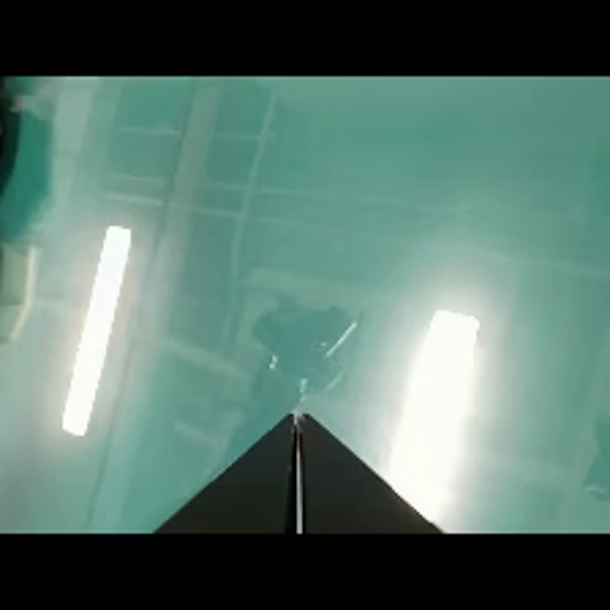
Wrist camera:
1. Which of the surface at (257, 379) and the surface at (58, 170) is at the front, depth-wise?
The surface at (257, 379).
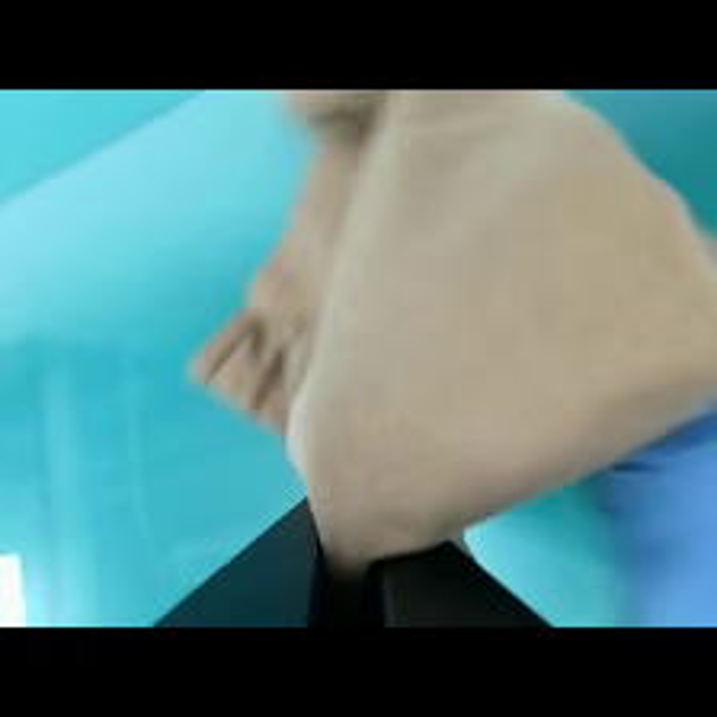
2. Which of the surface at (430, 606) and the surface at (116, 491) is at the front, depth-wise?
The surface at (430, 606).
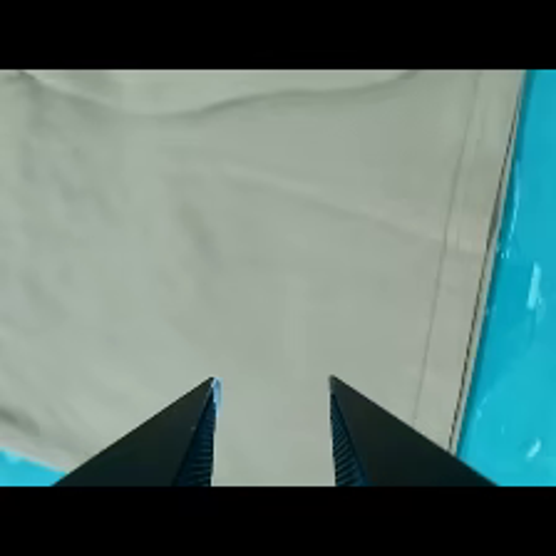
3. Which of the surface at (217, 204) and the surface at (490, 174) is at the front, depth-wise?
The surface at (490, 174).
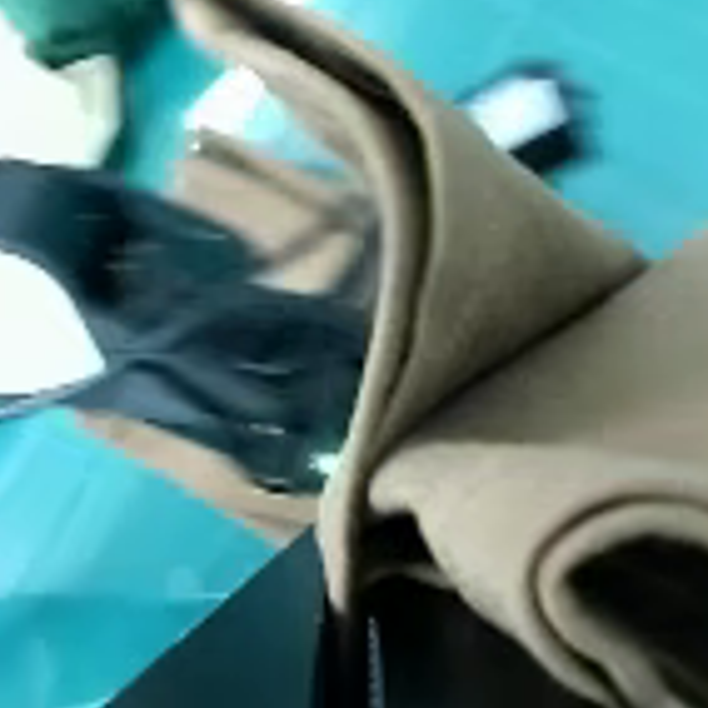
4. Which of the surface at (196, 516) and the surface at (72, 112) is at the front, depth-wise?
The surface at (196, 516).
